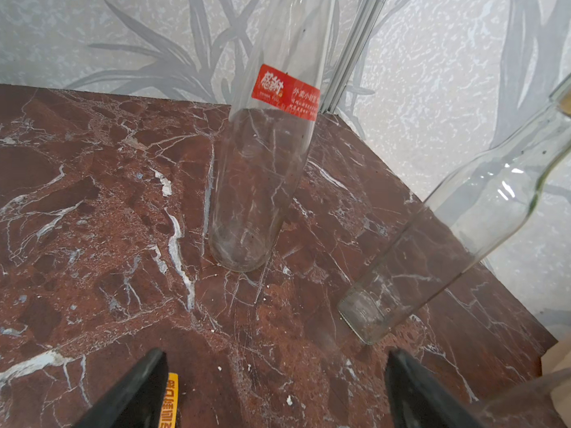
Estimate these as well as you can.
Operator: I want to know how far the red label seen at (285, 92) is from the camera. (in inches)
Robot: ~7.1 inches.
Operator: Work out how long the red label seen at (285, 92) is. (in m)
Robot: ~0.046 metres.
